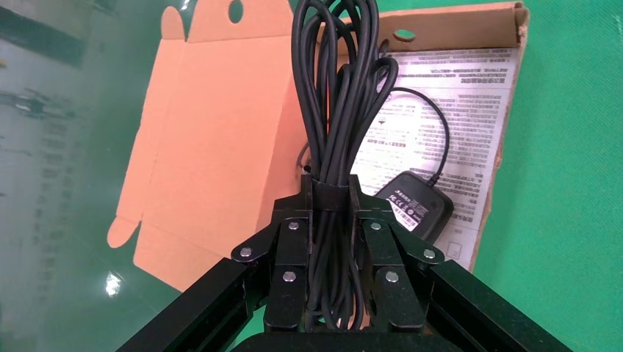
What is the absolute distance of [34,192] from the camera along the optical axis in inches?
26.84

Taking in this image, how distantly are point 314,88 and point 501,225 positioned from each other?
0.547ft

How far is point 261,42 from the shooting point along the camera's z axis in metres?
0.31

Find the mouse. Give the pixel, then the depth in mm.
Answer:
(415,208), 235 mm

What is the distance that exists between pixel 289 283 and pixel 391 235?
43mm

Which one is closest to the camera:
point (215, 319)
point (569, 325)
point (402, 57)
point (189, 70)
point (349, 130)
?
point (215, 319)

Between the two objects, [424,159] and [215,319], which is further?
[424,159]

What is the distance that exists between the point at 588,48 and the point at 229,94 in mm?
293

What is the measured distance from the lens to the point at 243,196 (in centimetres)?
30.5

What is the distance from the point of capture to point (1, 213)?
717 millimetres

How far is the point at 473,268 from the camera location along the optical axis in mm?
227

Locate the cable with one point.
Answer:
(335, 110)

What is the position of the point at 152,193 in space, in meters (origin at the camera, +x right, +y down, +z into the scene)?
(-0.198, 0.017, 0.394)

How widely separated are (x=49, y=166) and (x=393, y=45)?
753 mm

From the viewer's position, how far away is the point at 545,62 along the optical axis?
0.21 m

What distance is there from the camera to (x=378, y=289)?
90 mm

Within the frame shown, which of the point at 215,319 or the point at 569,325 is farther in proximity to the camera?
the point at 569,325

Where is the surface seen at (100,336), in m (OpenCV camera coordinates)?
(-0.342, 0.254, 0.511)

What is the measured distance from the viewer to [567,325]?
19.6 cm
